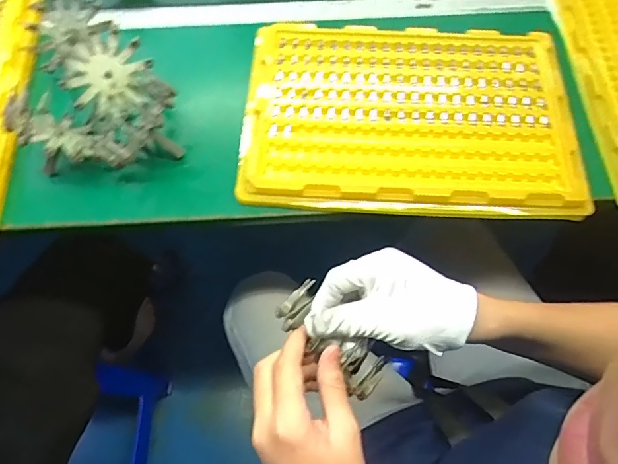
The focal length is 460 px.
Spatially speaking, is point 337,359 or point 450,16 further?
point 450,16

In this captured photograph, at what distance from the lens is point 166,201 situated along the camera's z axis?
20.07 inches

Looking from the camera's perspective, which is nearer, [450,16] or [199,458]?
[450,16]

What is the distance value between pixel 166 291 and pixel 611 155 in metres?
1.007

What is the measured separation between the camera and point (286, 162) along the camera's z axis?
0.513 meters

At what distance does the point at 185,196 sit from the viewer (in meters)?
0.519

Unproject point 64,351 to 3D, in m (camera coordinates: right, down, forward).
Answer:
(-0.351, 0.171, 0.657)

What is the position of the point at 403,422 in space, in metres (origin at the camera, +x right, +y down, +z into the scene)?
(0.110, 0.221, 0.539)

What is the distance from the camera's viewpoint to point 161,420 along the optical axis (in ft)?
3.677

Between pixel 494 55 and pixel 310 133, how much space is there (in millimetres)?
246

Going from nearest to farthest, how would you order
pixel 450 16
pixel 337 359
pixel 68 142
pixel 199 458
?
1. pixel 337 359
2. pixel 68 142
3. pixel 450 16
4. pixel 199 458

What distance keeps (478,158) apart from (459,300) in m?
0.221

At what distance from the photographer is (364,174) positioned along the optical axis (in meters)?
0.514

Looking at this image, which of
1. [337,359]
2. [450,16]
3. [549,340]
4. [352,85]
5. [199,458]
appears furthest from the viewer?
[199,458]

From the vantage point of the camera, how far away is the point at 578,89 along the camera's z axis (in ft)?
1.773

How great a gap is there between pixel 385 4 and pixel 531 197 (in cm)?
34.4

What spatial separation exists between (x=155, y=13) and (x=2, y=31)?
19.7 cm

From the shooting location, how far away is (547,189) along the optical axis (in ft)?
1.591

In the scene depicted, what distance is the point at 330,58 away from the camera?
0.575 meters

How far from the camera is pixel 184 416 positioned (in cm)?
114.6

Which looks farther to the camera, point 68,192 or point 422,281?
point 68,192

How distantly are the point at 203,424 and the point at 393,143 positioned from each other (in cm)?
92.4

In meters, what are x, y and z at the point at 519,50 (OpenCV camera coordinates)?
(0.258, -0.222, 0.566)
